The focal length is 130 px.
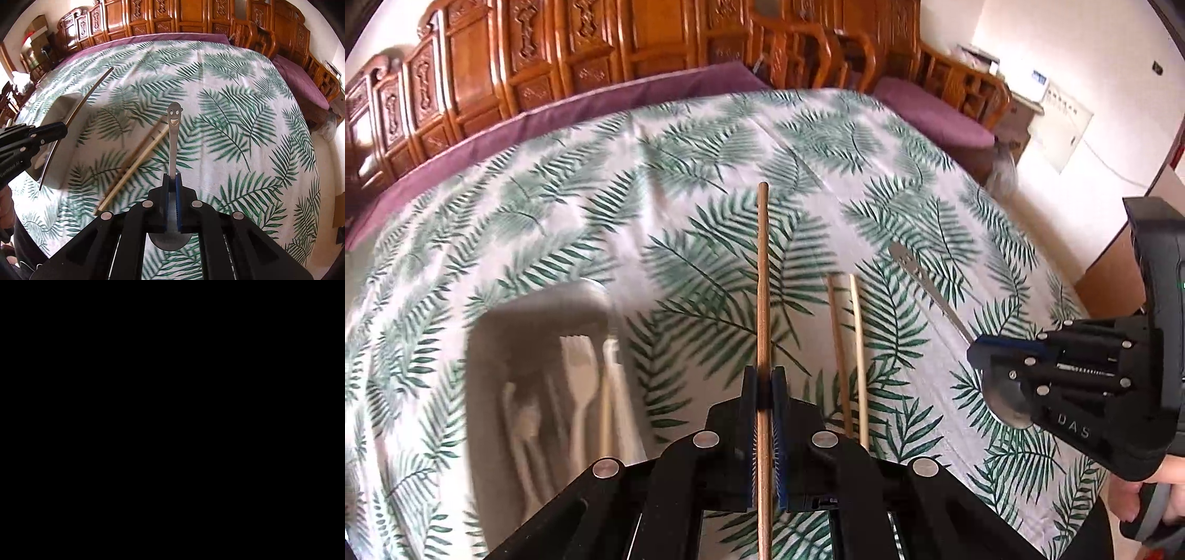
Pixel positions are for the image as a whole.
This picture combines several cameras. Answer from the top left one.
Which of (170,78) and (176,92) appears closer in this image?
(176,92)

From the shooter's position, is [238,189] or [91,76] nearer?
[238,189]

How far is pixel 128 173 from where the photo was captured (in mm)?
187

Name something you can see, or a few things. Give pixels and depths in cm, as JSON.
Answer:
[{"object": "smiley-face handle", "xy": [174, 120], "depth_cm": 14.9}, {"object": "palm-leaf tablecloth", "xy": [237, 108], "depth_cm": 23.4}]

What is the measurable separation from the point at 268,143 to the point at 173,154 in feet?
0.604

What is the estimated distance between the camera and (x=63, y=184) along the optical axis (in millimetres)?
184

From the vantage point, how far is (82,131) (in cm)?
23.5

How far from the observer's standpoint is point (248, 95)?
25.1 cm

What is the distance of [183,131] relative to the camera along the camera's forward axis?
0.710 feet

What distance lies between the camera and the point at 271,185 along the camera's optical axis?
0.526ft

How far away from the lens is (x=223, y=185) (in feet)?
0.561

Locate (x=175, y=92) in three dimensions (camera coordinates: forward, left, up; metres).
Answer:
(0.261, -0.007, 0.110)

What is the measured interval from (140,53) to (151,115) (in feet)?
1.018

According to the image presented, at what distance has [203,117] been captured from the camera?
227 mm

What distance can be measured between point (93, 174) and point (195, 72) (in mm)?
320

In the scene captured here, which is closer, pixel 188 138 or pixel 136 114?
pixel 188 138

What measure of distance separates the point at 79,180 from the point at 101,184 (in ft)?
0.162

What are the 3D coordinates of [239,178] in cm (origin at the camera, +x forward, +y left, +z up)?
(17.4, -10.0, -4.8)
